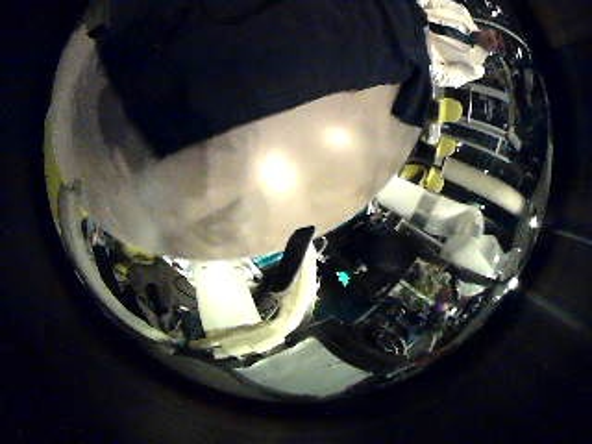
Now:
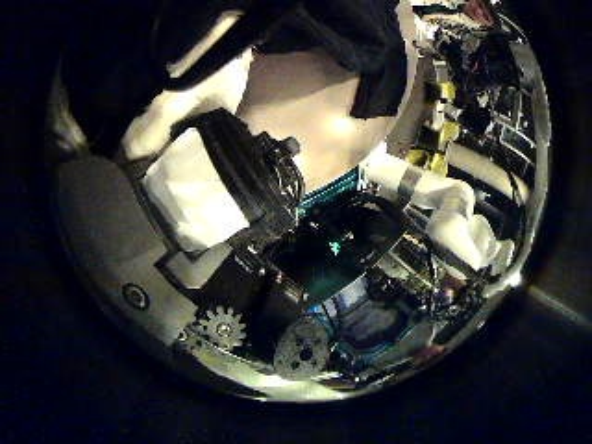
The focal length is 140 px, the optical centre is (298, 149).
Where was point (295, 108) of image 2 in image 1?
[327, 135]
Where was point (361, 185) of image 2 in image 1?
[370, 210]
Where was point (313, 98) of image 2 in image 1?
[348, 123]
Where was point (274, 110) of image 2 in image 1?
[303, 137]
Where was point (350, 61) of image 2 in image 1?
[388, 80]
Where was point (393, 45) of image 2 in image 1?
[418, 64]
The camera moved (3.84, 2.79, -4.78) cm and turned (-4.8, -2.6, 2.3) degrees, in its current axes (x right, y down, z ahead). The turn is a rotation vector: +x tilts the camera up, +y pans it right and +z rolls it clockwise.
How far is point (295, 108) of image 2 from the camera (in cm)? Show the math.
In image 1: (327, 135)
Lens distortion: small
Corrected for the turn = (327, 135) rotated by (4.8, 2.6, -2.3) degrees = (333, 121)
Parallax in x = 333 - 295 = 38 px
Pixels from centre = 333 - 298 = 35 px
Depth = (focal length × move right - pixels from centre × move ahead) / parallax = (140 × 3.84 - 35 × (-4.78)) / 38 = (537.6 - (-167.3)) / 38 = 704.9 / 38 = 18.6 cm
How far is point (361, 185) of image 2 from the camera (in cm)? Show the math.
In image 1: (370, 210)
Lens distortion: too large to triangulate
Estimated depth ≈ 42.3 cm
